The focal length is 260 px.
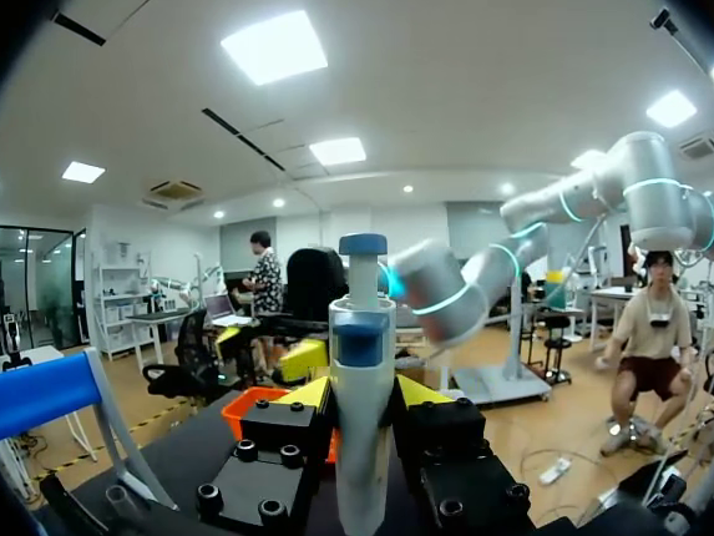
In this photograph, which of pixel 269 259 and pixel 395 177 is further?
pixel 395 177

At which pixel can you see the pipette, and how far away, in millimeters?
[360,404], 91 millimeters

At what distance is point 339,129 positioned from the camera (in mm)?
2541

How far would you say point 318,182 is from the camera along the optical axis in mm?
3867

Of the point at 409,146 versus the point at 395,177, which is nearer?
the point at 409,146

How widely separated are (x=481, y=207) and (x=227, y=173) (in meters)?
4.802

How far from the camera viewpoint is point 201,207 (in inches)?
164.23

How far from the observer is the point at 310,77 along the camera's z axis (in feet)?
5.443

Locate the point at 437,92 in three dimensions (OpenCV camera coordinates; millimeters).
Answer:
(703, -1555, 1883)

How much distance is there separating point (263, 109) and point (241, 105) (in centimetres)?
21.9

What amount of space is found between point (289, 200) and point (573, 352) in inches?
202.73

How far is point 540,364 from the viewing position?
230.9 centimetres

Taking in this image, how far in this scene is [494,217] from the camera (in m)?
5.004

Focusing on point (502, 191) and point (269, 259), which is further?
point (502, 191)

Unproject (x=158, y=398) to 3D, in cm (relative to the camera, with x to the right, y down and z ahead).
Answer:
(-198.5, 126.5, 183.9)

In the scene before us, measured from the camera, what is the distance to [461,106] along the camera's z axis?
2.052 meters

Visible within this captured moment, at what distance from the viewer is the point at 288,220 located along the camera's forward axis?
18.914 ft

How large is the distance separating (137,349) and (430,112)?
13.983ft
